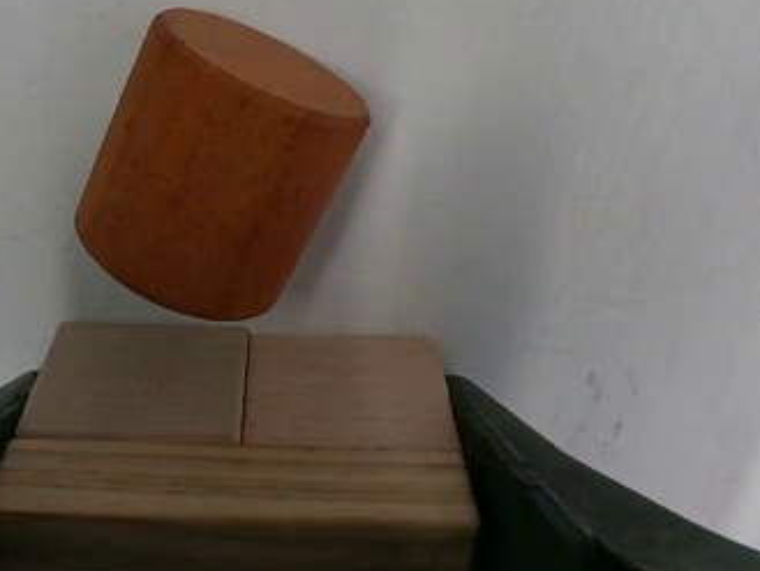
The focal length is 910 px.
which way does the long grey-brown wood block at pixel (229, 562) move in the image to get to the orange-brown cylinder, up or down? up
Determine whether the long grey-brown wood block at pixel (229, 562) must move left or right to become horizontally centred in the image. right
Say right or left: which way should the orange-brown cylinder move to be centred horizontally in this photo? right
